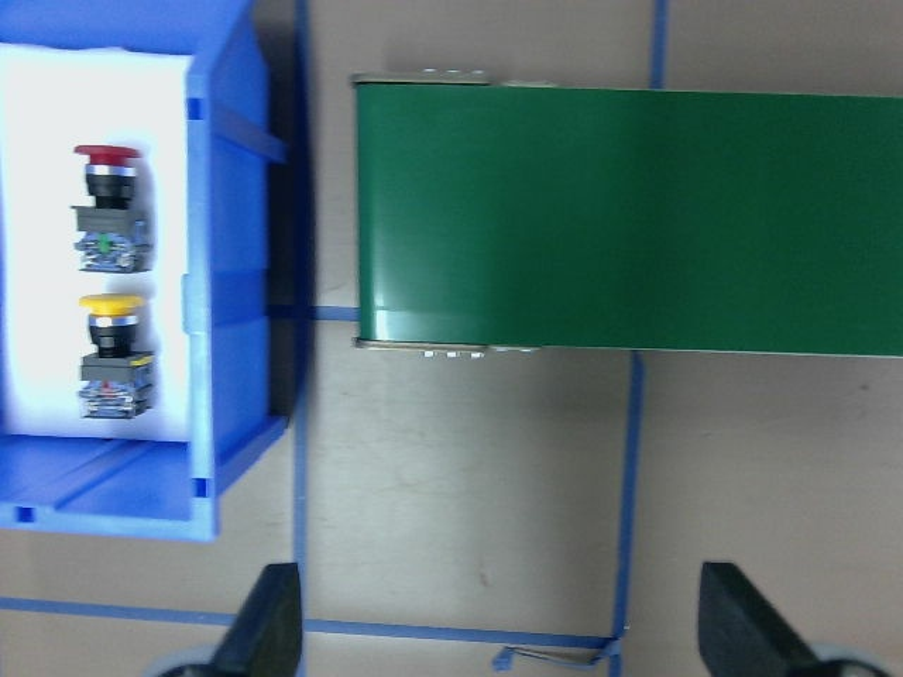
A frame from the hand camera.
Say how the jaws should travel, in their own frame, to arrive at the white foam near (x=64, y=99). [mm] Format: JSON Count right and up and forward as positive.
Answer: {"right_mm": -266, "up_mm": 183, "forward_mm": 280}
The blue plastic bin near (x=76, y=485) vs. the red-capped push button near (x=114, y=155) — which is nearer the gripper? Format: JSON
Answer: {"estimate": "blue plastic bin"}
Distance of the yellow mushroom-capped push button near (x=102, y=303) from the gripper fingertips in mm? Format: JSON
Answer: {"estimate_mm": 345}
